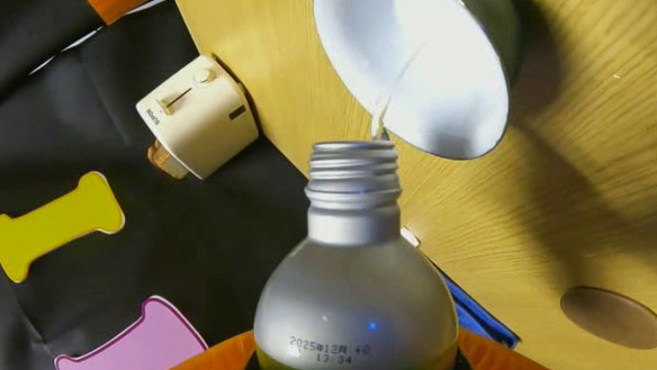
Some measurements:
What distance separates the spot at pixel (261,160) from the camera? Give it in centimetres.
Estimated at 67.6 cm.
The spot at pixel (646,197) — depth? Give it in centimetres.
About 12.1 cm from the camera.
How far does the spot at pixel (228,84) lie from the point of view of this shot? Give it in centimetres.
About 53.3 cm from the camera.
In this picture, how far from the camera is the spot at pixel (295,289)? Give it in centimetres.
8.9 cm, roughly.
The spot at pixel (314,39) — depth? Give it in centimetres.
Estimated at 26.2 cm.
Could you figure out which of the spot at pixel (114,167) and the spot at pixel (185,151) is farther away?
The spot at pixel (114,167) is farther.
